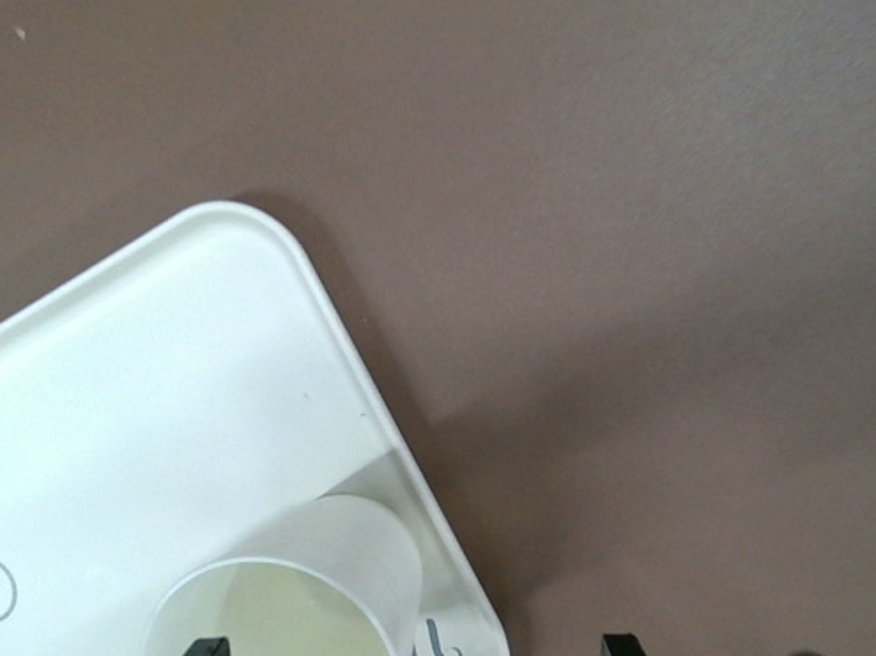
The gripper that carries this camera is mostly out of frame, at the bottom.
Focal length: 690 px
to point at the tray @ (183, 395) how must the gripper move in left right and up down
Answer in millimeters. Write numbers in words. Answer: ninety-six millimetres left, fifty millimetres up
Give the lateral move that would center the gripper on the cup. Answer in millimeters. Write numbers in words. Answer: forty-seven millimetres left
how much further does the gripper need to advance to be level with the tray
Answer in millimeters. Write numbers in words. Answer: one hundred nine millimetres
